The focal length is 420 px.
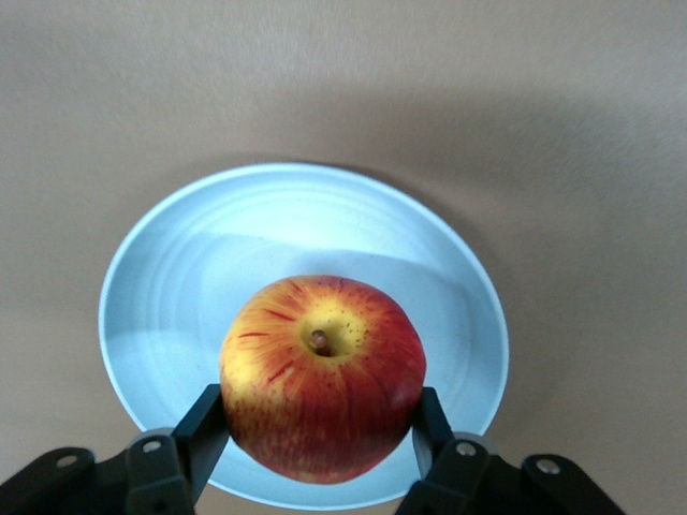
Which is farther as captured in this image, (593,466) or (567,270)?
(593,466)

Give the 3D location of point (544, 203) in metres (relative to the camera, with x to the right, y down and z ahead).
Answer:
(0.092, -0.027, 0.193)

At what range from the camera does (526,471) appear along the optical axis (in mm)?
102

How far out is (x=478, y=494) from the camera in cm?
9.7

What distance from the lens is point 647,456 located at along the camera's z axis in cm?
24.5

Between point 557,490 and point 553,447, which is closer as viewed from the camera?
point 557,490

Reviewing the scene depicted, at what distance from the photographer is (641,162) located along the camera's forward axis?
0.183 meters

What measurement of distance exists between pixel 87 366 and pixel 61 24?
7.20 inches

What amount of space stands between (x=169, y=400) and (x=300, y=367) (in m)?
0.146

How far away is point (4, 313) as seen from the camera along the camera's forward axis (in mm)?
238

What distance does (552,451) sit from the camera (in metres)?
0.249

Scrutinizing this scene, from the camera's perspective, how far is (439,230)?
0.181 metres

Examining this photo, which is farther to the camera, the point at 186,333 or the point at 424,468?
the point at 186,333

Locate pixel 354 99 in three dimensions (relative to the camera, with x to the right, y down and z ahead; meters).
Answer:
(0.003, -0.071, 0.181)

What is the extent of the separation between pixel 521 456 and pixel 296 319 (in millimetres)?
197

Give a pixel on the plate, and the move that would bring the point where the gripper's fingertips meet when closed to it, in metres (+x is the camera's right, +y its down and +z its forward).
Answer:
[173, 299], offset (-0.079, -0.043, 0.048)

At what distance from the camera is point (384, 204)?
0.600 ft
